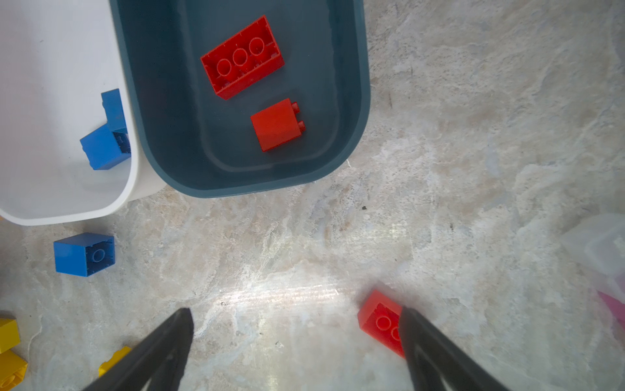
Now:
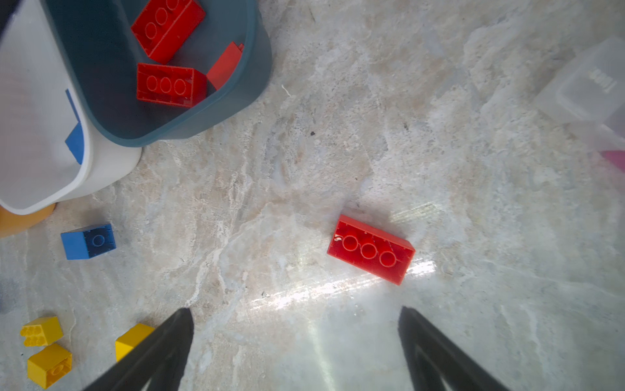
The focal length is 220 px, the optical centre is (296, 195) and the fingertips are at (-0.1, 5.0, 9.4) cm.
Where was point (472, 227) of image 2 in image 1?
[486, 325]
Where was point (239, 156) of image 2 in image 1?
[283, 208]
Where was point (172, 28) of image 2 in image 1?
[250, 74]
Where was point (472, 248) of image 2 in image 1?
[481, 342]
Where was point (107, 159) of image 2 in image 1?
[142, 187]
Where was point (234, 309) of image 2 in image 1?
[242, 352]
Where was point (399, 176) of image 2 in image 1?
[435, 267]
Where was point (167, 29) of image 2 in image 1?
[244, 73]
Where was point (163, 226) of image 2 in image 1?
[180, 254]
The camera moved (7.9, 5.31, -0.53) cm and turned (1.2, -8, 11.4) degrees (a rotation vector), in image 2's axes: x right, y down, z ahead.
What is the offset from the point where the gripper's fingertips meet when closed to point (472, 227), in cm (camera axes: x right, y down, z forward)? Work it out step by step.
In image 1: (486, 325)
Lens distortion: small
Without the rotation = (486, 325) rotated by (-1.2, 8, -11.4) degrees = (578, 302)
Parallax in x = 578 - 472 = 106 px
Pixels from centre = 578 - 296 = 282 px
Depth = (focal length * move right - pixels from centre * move ahead) / parallax = (220 * 7.9 - 282 * (-0.53)) / 106 = (1738 - (-149.46)) / 106 = 1887.46 / 106 = 17.8 cm
Right of the camera: about 14.4 cm
Down from the camera: about 2.5 cm
From the fingertips = (right, down, depth) - fingertips = (14.4, 2.5, 17.8) - (-0.1, 5.0, 9.4) = (14.5, -2.5, 8.4) cm
Between the fingers? no
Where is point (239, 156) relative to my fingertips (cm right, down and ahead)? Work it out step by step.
In image 1: (283, 208)
Lens distortion: small
Without the rotation = (283, 208) rotated by (-1.2, 8, -11.4) degrees = (317, 212)
Parallax in x = 317 - 239 = 78 px
Pixels from centre = 317 - 296 = 21 px
Depth = (focal length * move right - pixels from centre * move ahead) / parallax = (220 * 7.9 - 21 * (-0.53)) / 78 = (1738 - (-11.13)) / 78 = 1749.13 / 78 = 22.4 cm
Right of the camera: about -5.8 cm
Down from the camera: about -3.7 cm
From the fingertips = (right, down, depth) - fingertips = (-5.8, -3.7, 22.4) - (-0.1, 5.0, 9.4) = (-5.7, -8.7, 13.0) cm
Between the fingers? no
